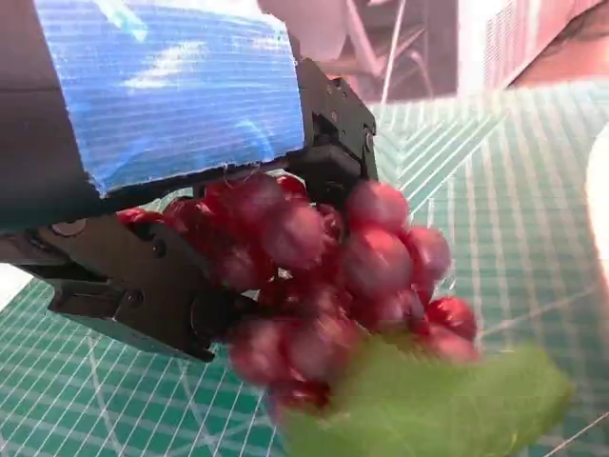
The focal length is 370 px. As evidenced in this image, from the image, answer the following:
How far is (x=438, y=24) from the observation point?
140.5 cm

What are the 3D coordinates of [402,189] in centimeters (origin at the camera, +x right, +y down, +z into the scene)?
(5.8, -2.4, 21.7)

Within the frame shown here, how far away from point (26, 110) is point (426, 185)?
0.20 m

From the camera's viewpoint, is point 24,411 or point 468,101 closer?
point 24,411

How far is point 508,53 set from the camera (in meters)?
1.72

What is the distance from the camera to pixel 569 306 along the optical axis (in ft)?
0.46

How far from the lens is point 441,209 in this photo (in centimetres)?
19.7

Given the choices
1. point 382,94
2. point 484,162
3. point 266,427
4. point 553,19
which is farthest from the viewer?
point 553,19

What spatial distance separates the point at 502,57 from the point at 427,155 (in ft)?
6.05

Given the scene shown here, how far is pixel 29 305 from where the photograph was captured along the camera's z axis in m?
0.22

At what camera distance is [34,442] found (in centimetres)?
15.2

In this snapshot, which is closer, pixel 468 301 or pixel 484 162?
pixel 468 301

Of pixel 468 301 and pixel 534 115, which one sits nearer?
pixel 468 301

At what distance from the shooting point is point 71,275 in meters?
0.07

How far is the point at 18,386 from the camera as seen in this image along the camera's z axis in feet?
0.58

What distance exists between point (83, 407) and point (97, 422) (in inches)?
0.50

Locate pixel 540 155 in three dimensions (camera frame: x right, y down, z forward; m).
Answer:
(0.132, -0.042, 0.205)

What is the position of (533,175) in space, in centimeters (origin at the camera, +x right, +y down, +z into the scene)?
(12.2, -2.9, 19.6)

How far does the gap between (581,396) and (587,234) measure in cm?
7.7

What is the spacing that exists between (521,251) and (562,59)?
242.5 centimetres

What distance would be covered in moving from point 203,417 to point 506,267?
0.14 m

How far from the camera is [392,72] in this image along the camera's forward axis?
1.41m

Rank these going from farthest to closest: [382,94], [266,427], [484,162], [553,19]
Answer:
[553,19]
[382,94]
[484,162]
[266,427]
